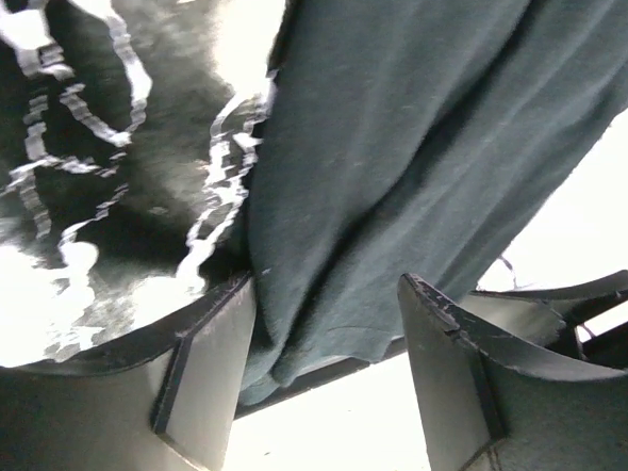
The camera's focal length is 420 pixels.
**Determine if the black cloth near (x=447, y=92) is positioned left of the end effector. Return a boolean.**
false

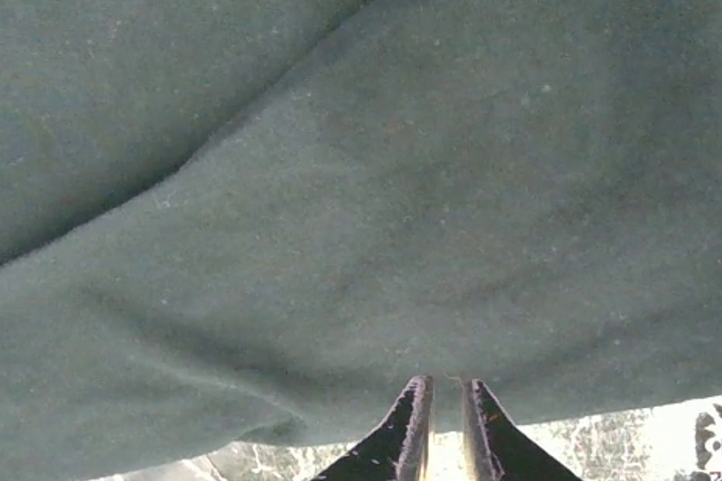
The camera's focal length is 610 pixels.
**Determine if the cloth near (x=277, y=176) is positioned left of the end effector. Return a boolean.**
true

